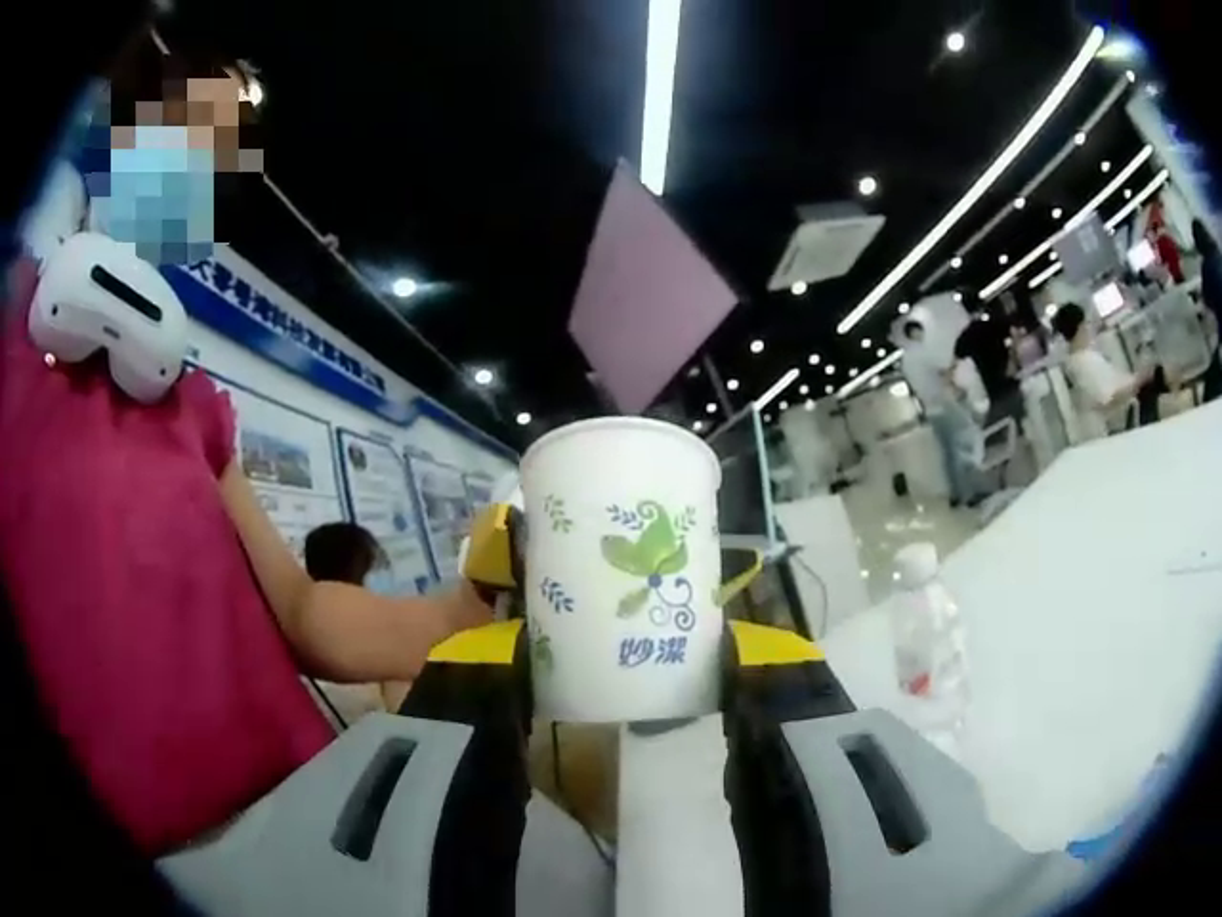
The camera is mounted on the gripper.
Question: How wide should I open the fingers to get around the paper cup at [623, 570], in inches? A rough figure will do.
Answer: 2in

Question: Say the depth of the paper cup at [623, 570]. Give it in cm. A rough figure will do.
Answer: 10cm

